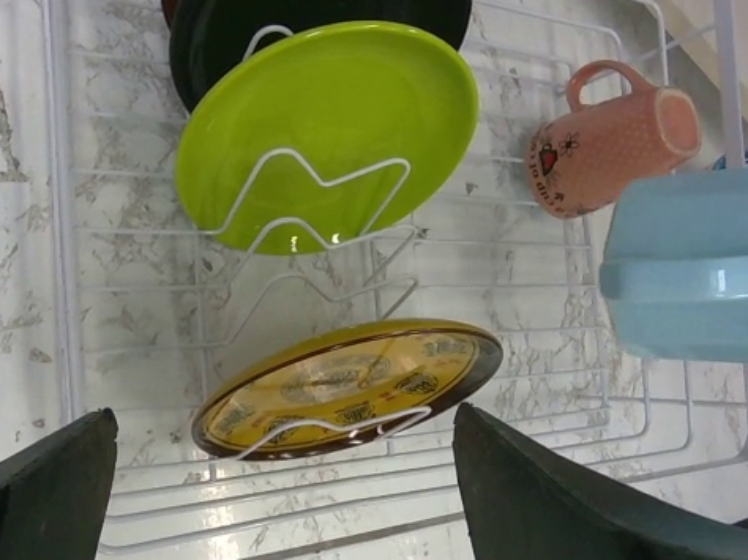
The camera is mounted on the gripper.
quick one: does the dish @ column 346, row 377 have to move left or right to line up with the gripper?
[A] right [B] left
Answer: [B] left
In the photo, compared with the light-blue mug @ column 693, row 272, is the dish @ column 346, row 377 down or up?
[A] up [B] down
Answer: [B] down
From the camera's view, does the gripper sit left or right of the light-blue mug?
[A] right [B] left
Answer: [B] left
